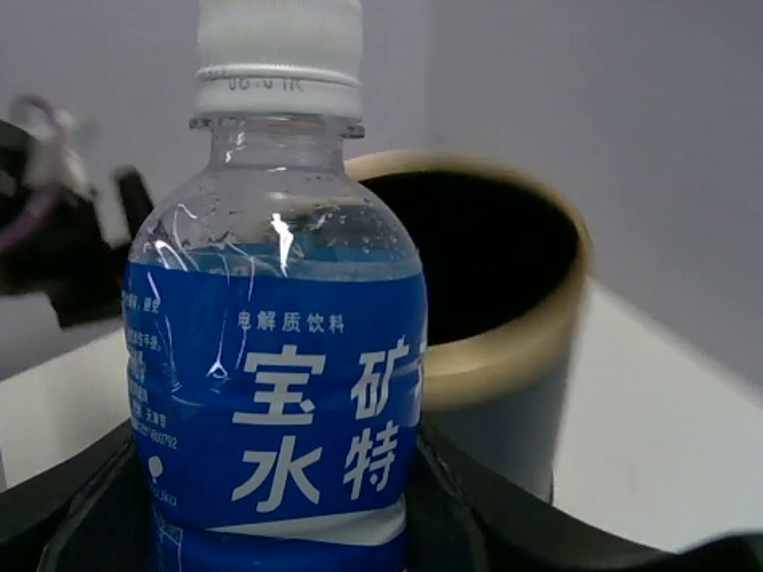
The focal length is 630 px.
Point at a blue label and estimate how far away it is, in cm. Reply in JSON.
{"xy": [274, 386], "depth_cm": 10.0}
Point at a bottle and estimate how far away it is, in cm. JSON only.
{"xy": [274, 292], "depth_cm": 9.8}
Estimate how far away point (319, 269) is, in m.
0.099
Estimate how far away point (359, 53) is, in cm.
11.4
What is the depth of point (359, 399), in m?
0.105
